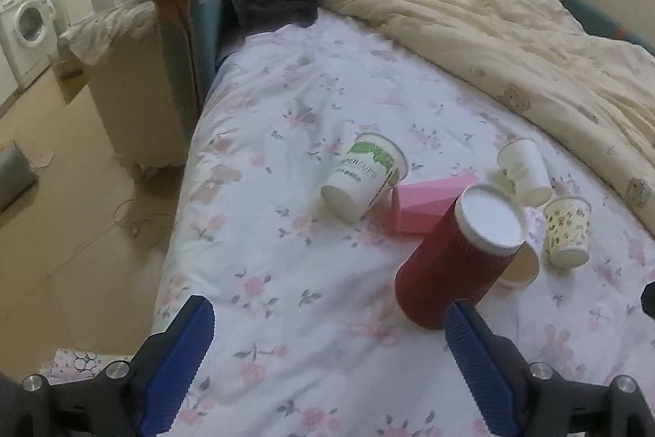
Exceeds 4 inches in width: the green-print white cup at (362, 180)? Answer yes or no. no
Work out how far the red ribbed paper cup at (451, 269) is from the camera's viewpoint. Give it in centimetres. about 23.4 centimetres
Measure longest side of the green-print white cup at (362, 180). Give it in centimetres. about 9.8 centimetres
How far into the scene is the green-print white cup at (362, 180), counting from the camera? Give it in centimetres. about 33.1 centimetres
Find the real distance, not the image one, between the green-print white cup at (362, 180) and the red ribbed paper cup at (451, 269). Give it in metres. about 0.135 metres
